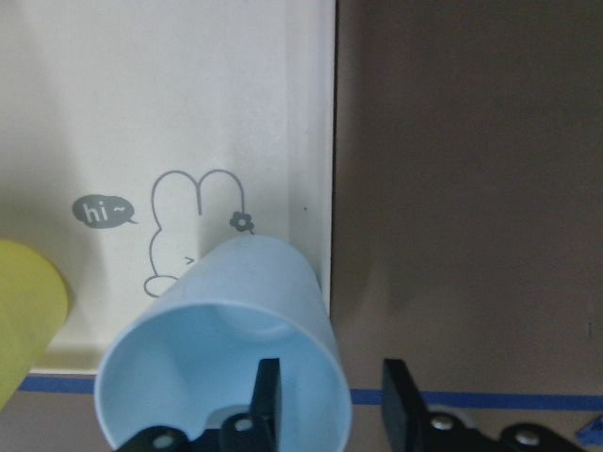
Input: What is the distance between the camera and the pale blue cup near (227,349)?
Options: 0.361 m | 0.201 m
Output: 0.201 m
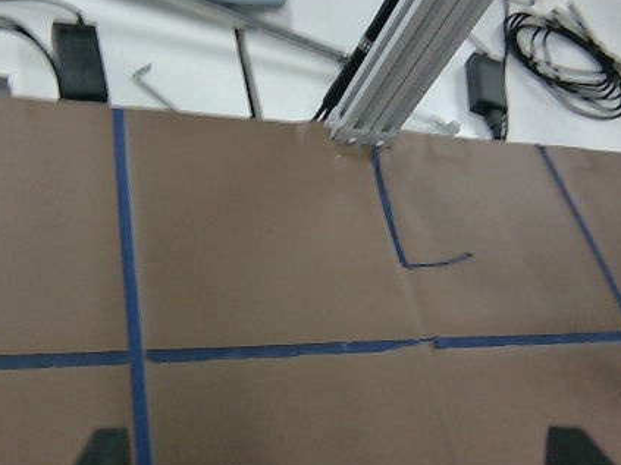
Input: What is the distance between the camera and point (80,72)?
Options: 0.660 m | 0.309 m | 0.212 m | 0.452 m
Output: 0.660 m
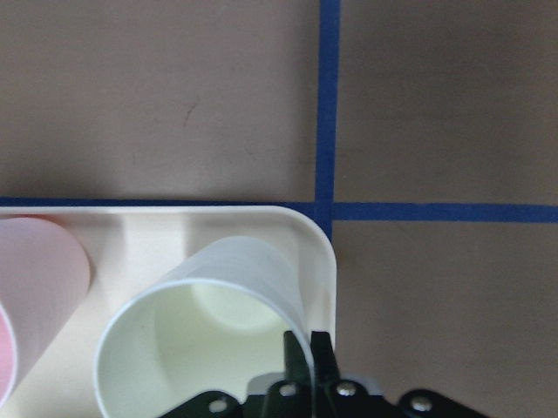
Input: What is the distance between the camera and the cup wall near (201,322)?
Options: 0.048 m | 0.205 m | 0.099 m | 0.023 m
Output: 0.205 m
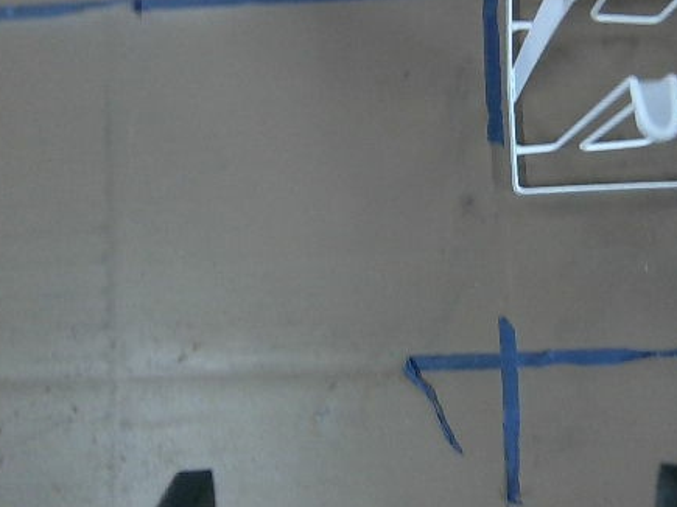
Input: What is the distance between the camera and point (24,33)?
Options: 0.495 m | 0.303 m
Output: 0.495 m
